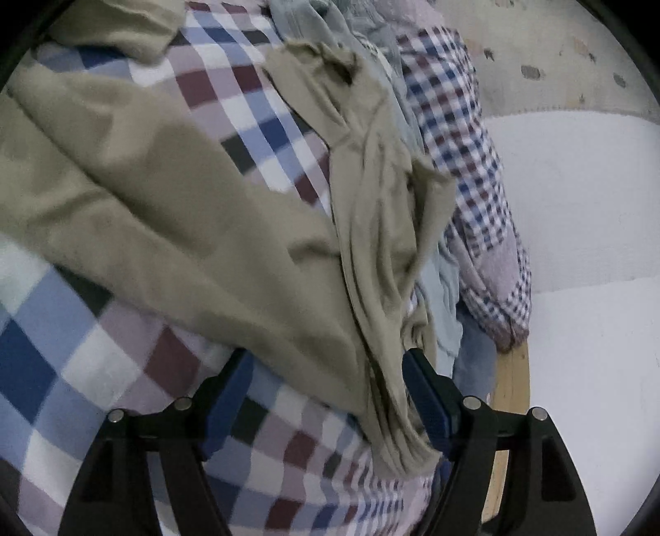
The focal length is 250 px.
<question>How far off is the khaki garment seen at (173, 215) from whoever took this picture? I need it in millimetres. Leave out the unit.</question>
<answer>83</answer>
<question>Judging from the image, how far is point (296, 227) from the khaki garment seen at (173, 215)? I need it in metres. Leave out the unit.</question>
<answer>0.075</answer>
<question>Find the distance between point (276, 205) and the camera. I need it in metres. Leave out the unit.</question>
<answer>0.138</answer>
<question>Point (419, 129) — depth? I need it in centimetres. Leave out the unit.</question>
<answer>48.0</answer>
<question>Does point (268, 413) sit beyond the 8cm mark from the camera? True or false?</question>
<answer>true</answer>
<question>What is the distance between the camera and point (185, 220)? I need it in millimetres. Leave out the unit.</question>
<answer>87</answer>
